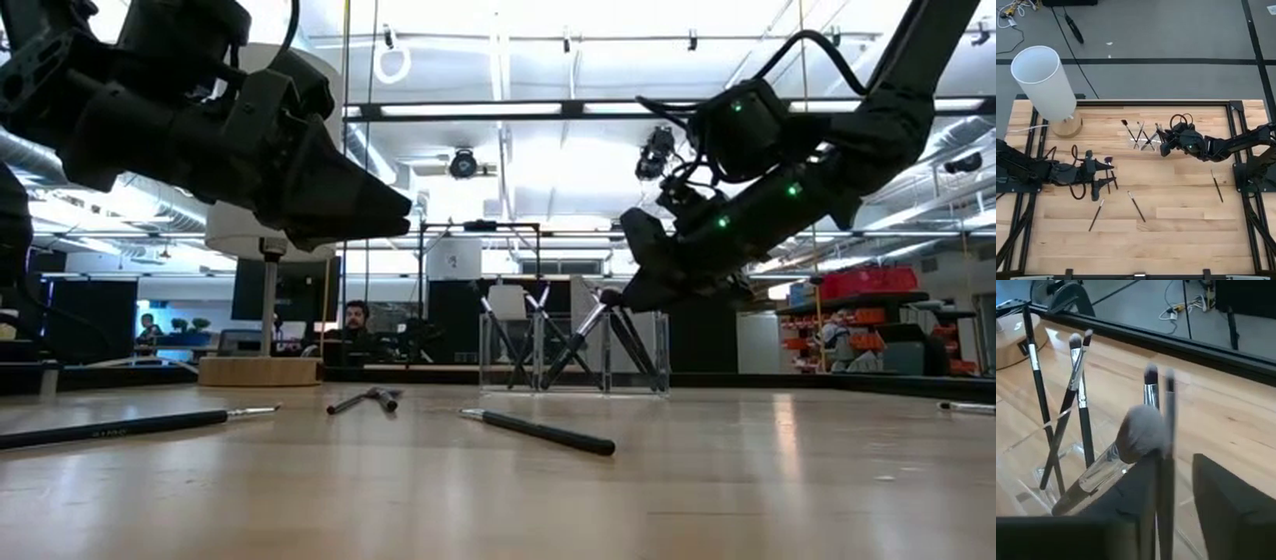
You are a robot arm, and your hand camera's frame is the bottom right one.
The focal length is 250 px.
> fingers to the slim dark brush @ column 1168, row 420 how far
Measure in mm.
19
